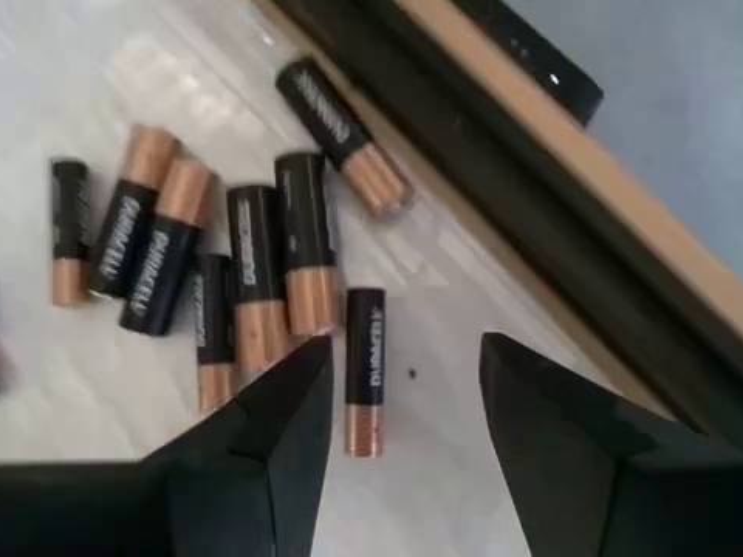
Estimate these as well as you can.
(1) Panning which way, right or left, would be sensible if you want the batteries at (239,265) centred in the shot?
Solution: left
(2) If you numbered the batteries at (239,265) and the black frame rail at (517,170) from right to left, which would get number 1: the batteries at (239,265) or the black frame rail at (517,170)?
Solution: the black frame rail
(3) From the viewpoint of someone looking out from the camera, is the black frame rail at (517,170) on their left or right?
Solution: right
